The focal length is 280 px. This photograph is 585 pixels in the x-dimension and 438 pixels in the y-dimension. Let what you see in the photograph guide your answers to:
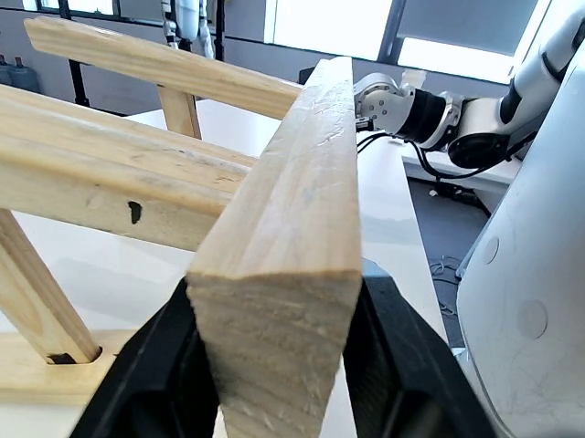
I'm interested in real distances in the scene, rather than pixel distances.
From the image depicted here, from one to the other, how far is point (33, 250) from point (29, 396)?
101mm

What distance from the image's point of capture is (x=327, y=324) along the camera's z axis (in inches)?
2.40

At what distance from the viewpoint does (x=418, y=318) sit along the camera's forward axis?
0.072 m

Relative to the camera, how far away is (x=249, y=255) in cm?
6.0

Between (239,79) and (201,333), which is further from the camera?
(239,79)

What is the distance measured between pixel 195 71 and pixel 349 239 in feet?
0.668

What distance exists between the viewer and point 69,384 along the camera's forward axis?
17.1cm

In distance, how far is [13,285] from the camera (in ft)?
0.453

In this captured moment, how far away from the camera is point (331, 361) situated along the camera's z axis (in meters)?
0.064

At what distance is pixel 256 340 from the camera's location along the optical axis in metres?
0.062

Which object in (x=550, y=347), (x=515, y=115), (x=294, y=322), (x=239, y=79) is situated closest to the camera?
(x=294, y=322)

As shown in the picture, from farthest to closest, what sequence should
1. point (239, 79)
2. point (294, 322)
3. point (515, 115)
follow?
point (515, 115)
point (239, 79)
point (294, 322)

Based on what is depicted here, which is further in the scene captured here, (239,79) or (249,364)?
(239,79)

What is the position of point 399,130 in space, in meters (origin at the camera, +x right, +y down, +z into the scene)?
(0.154, -0.155, 0.397)

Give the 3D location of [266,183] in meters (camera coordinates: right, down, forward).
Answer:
(-0.007, -0.015, 0.075)

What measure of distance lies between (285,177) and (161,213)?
38 millimetres

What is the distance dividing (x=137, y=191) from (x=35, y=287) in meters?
0.115

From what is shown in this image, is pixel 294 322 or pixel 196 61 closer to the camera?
pixel 294 322

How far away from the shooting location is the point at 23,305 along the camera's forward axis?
148 mm

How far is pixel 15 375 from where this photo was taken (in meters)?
0.170

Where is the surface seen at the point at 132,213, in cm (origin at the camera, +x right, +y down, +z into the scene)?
(-4.7, -0.8, 8.2)

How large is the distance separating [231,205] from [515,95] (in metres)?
0.422
